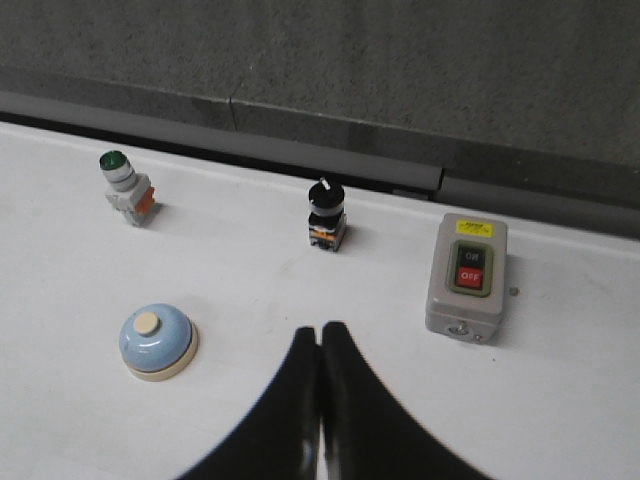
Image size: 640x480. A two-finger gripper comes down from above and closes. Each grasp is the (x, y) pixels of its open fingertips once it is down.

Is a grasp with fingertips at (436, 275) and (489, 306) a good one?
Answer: No

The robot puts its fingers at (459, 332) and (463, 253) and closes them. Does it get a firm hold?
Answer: No

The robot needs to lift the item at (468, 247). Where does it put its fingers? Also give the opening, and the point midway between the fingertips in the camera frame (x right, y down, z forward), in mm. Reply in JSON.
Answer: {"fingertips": [[418, 270], [510, 289]], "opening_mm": 80, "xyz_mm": [131, 46, 442]}

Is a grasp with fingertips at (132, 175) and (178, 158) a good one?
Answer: No

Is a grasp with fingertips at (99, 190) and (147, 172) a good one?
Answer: Yes

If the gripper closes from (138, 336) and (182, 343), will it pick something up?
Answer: No

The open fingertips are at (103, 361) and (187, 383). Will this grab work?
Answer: No

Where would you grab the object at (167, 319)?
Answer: [[113, 372], [202, 317]]

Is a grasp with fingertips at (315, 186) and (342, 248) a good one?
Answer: Yes

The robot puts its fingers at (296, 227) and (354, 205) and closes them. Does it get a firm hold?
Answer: Yes

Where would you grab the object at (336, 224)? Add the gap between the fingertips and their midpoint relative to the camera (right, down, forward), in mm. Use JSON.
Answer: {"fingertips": [[297, 216], [356, 215]], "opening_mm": 56, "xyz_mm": [10, -12, 475]}

